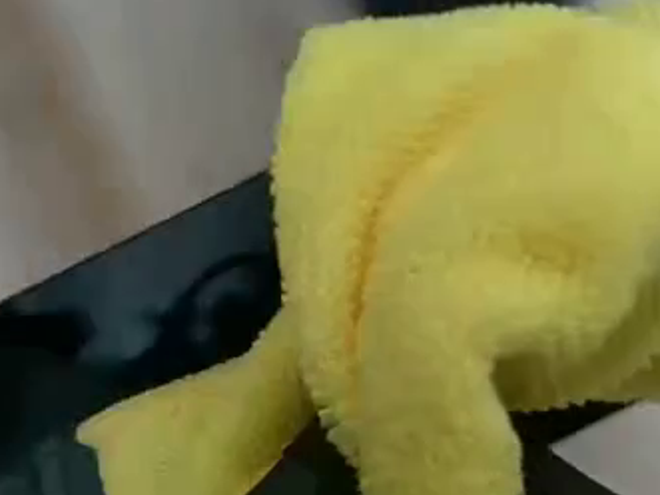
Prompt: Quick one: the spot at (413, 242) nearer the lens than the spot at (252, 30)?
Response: yes

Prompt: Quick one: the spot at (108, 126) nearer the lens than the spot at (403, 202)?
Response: no

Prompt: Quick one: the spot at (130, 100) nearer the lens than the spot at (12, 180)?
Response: no

